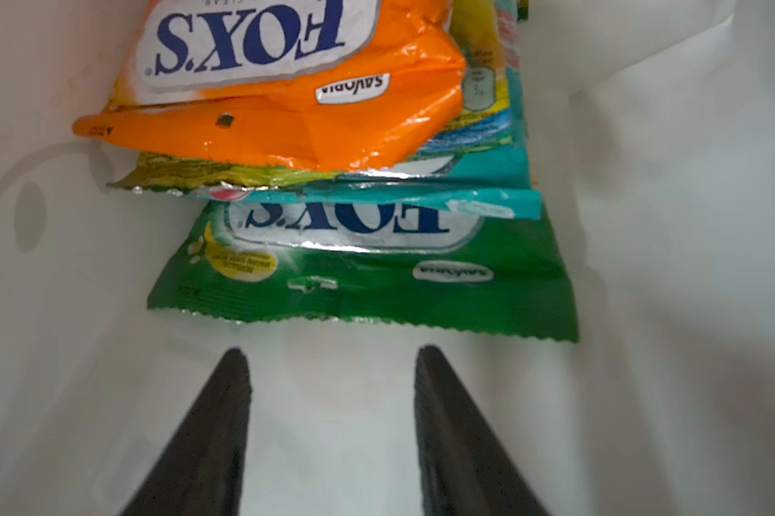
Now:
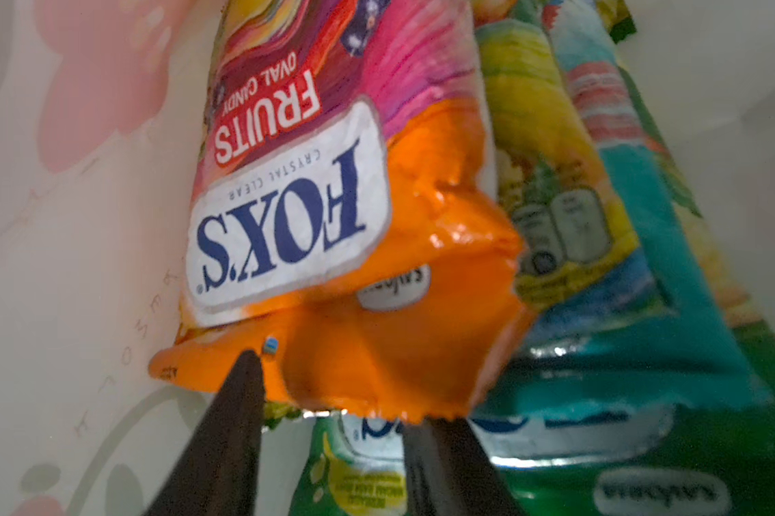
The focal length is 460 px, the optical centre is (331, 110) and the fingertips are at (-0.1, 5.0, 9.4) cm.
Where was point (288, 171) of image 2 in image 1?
out of view
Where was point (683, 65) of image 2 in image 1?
[547, 53]
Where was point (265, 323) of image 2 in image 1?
[220, 105]
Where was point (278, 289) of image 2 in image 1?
[241, 80]
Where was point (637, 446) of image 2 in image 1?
[450, 246]
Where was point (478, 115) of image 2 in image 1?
out of view
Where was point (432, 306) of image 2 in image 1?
[385, 102]
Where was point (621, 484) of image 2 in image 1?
[432, 266]
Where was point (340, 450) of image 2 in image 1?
[221, 234]
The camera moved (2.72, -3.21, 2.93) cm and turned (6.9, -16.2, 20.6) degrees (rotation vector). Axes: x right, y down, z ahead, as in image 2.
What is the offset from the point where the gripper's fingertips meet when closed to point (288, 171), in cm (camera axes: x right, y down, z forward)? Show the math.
In image 1: out of view, so can't triangulate
Estimated depth ≈ 11.0 cm
Right of the camera = (x - centre x) * depth / focal length = (288 - 331) * 11.0 / 460 = -1.0 cm
Down from the camera = (y - centre y) * depth / focal length = (171 - 110) * 11.0 / 460 = 1.5 cm
Offset = (right, down, depth) - fingertips = (-1.0, 1.5, 11.0) - (-0.1, 5.0, 9.4) = (-0.9, -3.5, 1.6) cm
If I closed now, would that point be between the fingertips? no
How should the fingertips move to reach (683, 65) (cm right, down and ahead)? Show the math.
In image 1: (547, 53)
Lens distortion: small
Corrected for the turn = (547, 53) rotated by (-6.9, 16.2, -20.6) degrees = (693, -8)
Shift in y = -8 - 65 = -73 px
Pixels from centre = -8 - 110 = -118 px
Depth = (focal length * move down - pixels from centre * move ahead) / shift = (460 * (-3.21) - (-118) * 2.93) / (-73) = (-1476.6 - (-345.74)) / (-73) = -1130.86 / (-73) = 15.5 cm
Right of the camera = (x - centre x) * depth / focal length = (683 - 331) * 15.5 / 460 = 11.9 cm
Down from the camera = (y - centre y) * depth / focal length = (65 - 110) * 15.5 / 460 = -1.5 cm
Offset = (right, down, depth) - fingertips = (11.9, -1.5, 15.5) - (-0.1, 5.0, 9.4) = (12.0, -6.5, 6.1) cm
If I closed now, would that point be between the fingertips? no
